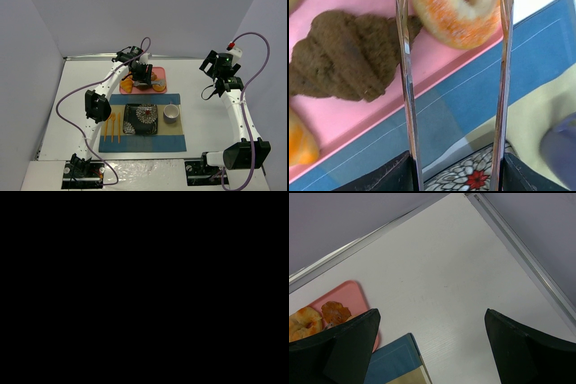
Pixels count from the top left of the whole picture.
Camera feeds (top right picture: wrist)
(1) How far in front of the end effector tip, along its axis, is the golden croissant at column 290, row 133?
Solution: About 34 mm, forward only.
(2) Do I correct left or right to get aligned with the dark brown croissant at column 339, row 58?
Solution: I'm going with left.
(3) How far forward must the end effector still travel before its fingertips draw even with the pink tray at column 352, row 124?
Solution: Approx. 67 mm.
(4) how far is the hand from the bread at column 458, row 12 at the finger tips
Solution: About 124 mm straight-line.
(5) Where's the pink tray at column 352, row 124 relative to the claw, left or right?
Solution: I'm going with left.
(6) Would you say the golden croissant at column 290, row 133 is left or right of the gripper?
Solution: Hmm, left.
(7) How far does the hand have to reach forward to get level with the dark brown croissant at column 339, row 58?
Solution: 68 mm.
